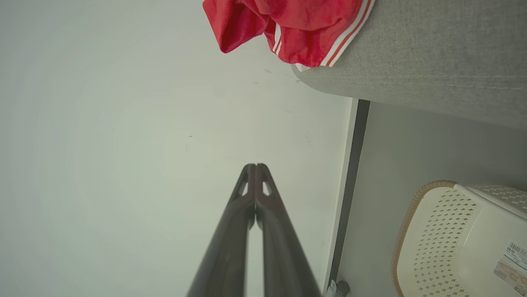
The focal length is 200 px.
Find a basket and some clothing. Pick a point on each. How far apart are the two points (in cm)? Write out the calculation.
Basket: at (461, 243), depth ≈ 40.7 cm
Clothing: at (288, 24), depth ≈ 20.4 cm
Difference in the image plane ≈ 49.9 cm
Depth difference = 40.7 − 20.4 = 20.3 cm
Total distance = √(difference in the image plane² + depth difference²) = √(49.9² + 20.3²) = 53.9 cm
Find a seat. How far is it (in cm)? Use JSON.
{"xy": [432, 54], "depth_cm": 13.4}
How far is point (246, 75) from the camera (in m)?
0.582
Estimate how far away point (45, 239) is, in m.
0.697
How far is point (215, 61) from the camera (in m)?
0.558
